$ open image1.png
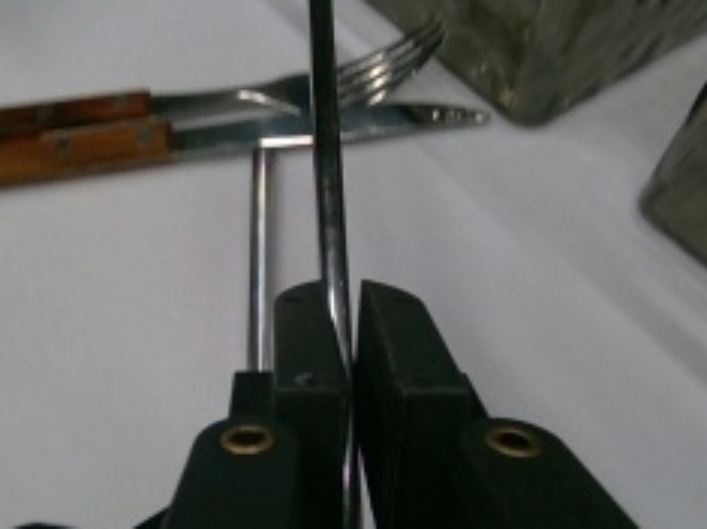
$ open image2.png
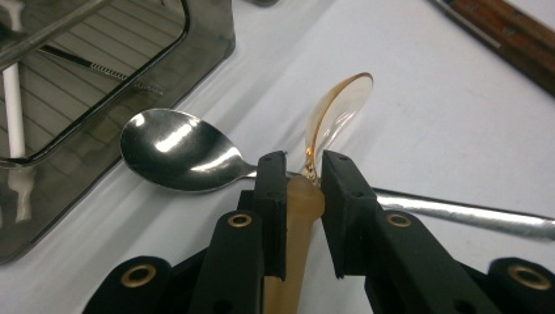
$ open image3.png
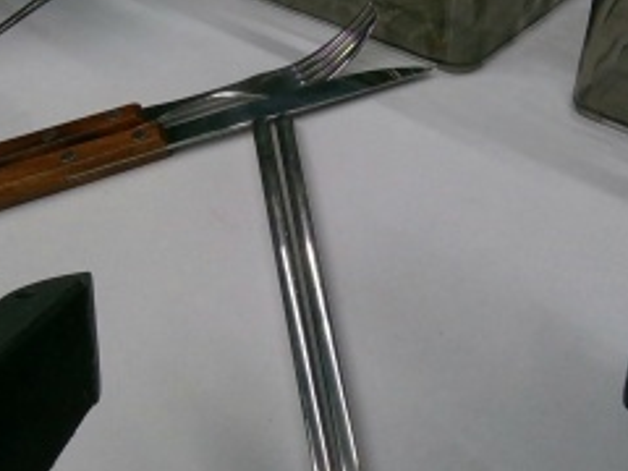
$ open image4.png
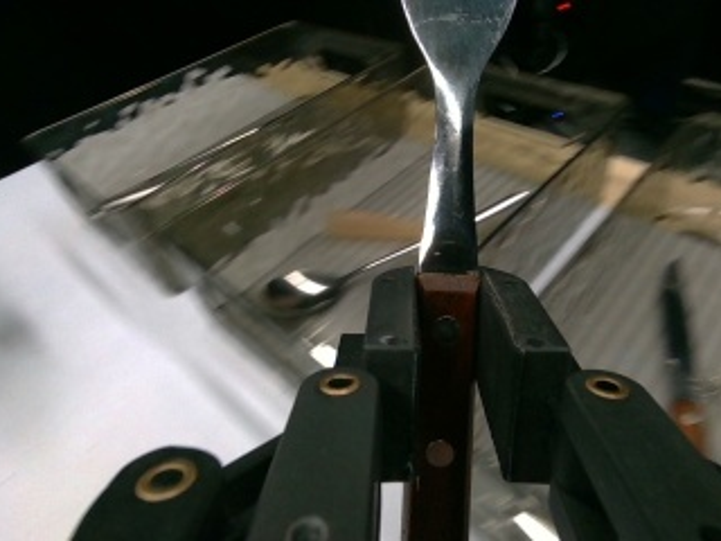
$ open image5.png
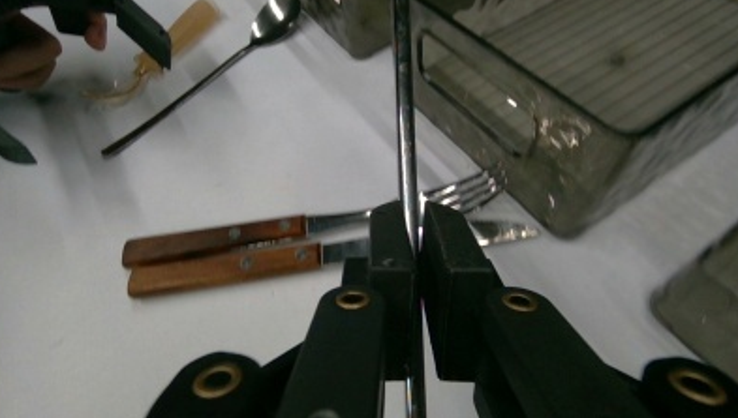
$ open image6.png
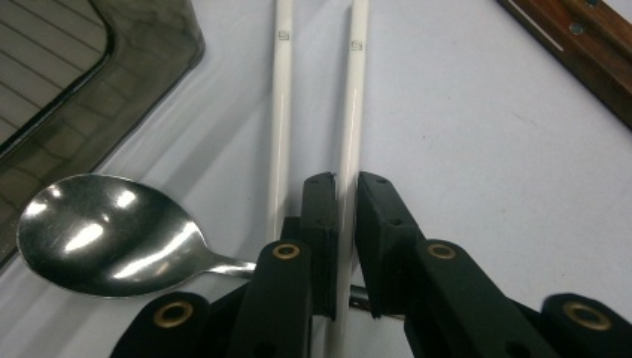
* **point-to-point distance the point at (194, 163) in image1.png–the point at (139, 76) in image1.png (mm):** 52
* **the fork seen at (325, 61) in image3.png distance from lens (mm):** 240
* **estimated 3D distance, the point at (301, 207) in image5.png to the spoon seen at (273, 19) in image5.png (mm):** 171
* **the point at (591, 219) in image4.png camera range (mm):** 332
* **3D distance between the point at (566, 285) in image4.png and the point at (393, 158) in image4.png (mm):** 226
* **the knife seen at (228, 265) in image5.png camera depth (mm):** 201
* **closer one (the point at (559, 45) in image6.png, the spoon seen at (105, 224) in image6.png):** spoon seen at (105, 224) in image6.png
